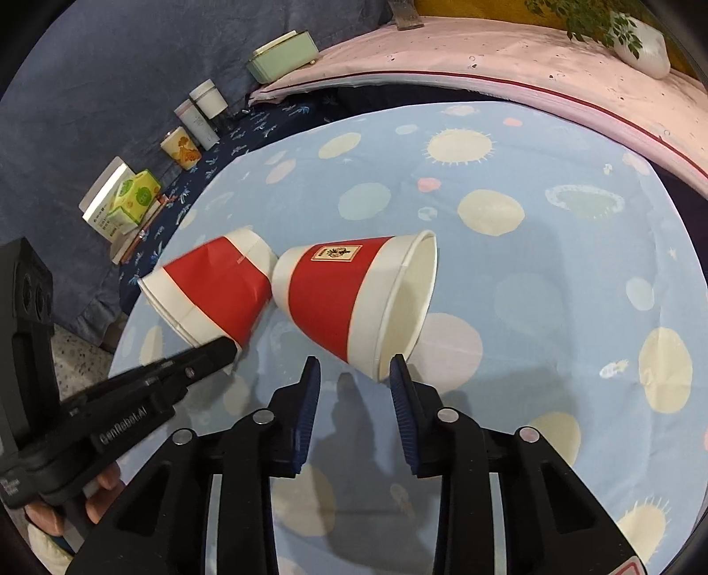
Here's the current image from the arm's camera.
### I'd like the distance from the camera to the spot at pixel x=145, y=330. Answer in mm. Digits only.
279

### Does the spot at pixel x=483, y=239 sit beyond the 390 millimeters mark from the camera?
no

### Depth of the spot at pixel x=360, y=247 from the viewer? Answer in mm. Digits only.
139

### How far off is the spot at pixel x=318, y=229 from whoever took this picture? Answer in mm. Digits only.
221

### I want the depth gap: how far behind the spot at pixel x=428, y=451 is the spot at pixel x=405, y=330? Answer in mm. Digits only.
76

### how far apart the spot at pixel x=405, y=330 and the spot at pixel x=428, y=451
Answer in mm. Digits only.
81

